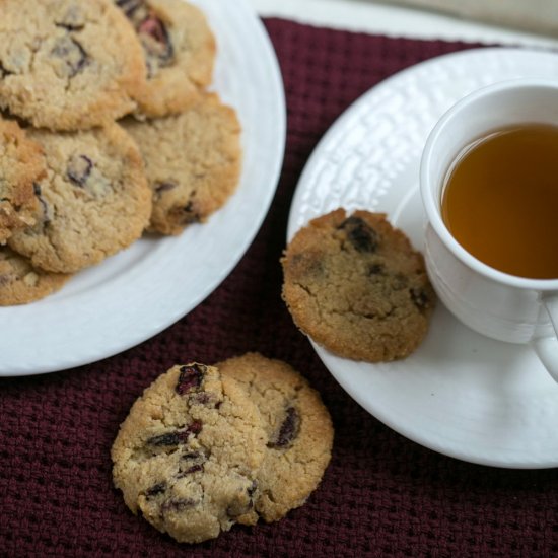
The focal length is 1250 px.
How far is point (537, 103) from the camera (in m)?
0.43
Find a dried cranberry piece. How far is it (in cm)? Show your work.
Pixel: (176, 435)
Edges: (149, 444), (201, 426)
Apparent span = sqrt((201 - 149)**2 + (444 - 426)**2) = 55 px
Real span ~ 1.9 cm
Depth = focal length * real span / apparent span = 1250 * 1.9 / 55 = 43.2 cm
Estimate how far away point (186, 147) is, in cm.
47.8
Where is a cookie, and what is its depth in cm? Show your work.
Pixel: (191, 452)
Edges: (183, 540), (197, 363)
Apparent span = sqrt((197 - 183)**2 + (540 - 363)**2) = 178 px
Real span ~ 6.2 cm
Depth = focal length * real span / apparent span = 1250 * 6.2 / 178 = 43.5 cm
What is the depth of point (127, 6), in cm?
48.5
